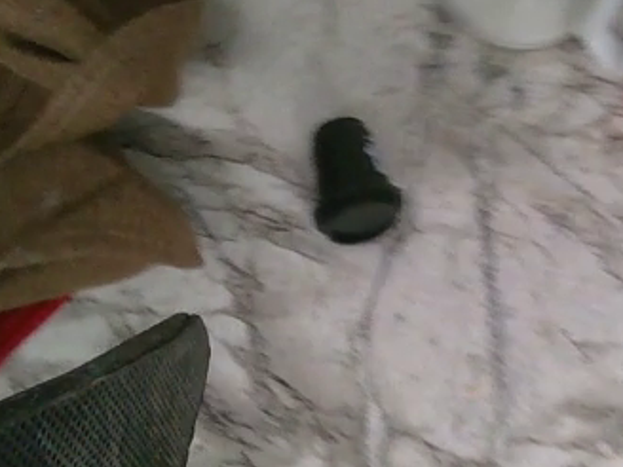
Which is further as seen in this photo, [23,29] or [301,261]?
[301,261]

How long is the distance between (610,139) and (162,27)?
197mm

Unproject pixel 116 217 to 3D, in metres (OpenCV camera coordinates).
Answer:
(-0.062, -0.005, 0.252)

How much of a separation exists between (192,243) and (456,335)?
10.9cm

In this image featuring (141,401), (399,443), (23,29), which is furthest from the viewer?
(399,443)

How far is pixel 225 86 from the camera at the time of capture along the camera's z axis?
0.322 meters

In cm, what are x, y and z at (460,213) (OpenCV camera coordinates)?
(6.3, -0.8, 31.0)

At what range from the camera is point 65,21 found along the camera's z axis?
239 millimetres

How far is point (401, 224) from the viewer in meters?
0.307

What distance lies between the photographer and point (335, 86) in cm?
32.4

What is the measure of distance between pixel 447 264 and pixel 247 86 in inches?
4.45

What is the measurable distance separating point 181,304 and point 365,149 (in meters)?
0.092

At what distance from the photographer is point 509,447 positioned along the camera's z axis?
282 mm

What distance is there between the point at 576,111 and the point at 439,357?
0.431 ft

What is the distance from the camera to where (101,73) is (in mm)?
236

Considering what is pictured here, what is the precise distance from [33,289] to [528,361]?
0.186 meters

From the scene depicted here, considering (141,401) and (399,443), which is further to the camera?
(399,443)

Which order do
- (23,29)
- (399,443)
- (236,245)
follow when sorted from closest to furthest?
(23,29) → (399,443) → (236,245)

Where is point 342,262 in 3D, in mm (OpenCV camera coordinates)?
(13, 12, 301)

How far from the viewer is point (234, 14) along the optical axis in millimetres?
332

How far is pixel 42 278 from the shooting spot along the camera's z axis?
0.268 metres

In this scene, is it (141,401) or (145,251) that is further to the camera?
(145,251)

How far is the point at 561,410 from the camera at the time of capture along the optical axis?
0.942 ft
